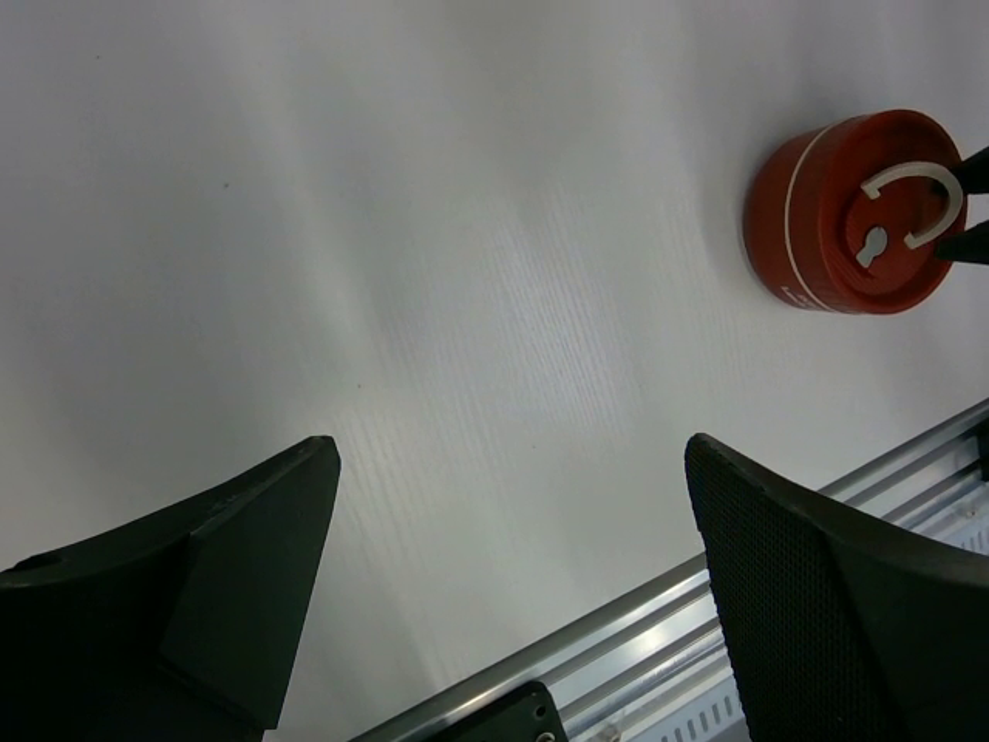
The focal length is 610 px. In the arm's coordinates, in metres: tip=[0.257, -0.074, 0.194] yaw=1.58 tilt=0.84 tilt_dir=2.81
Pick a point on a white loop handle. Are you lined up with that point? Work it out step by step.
White loop handle: at (932, 170)
Spot straight below the gripper: (392, 379)
Error right in the image ≈ 0.287 m
Error up in the image ≈ 0.111 m
Image right, in the arm's axes = (cos(yaw), sin(yaw)) = (cos(1.58), sin(1.58)) = (-0.009, 1.000)
Image up, in the arm's axes = (-sin(yaw), cos(yaw)) = (-1.000, -0.009)
Move = error right × image right + error up × image up = 0.287 × (-0.009, 1.000) + 0.111 × (-1.000, -0.009) = (-0.114, 0.286) m
New position = tip + move = (0.257, -0.074) + (-0.114, 0.286) = (0.143, 0.212) m
Distance to move = √((-0.114)² + 0.286²) = 0.308 m
Lined up (within 0.02 m)? 0.308 ≥ 0.02, so no
